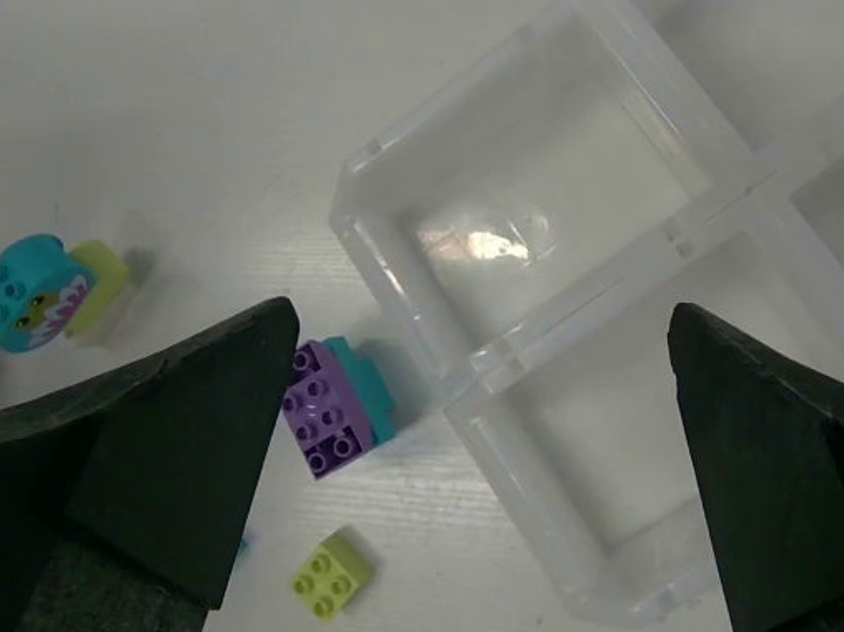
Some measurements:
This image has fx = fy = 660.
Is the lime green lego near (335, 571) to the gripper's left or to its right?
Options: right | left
left
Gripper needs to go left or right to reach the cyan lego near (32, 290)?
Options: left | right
left
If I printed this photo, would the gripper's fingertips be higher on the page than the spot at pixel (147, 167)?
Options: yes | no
no
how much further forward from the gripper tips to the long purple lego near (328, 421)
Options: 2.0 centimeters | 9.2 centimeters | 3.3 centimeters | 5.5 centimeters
5.5 centimeters
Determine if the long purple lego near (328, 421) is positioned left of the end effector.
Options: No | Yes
Yes
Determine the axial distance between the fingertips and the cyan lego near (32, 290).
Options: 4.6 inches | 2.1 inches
4.6 inches
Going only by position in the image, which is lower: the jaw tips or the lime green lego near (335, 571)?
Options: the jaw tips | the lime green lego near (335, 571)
the lime green lego near (335, 571)
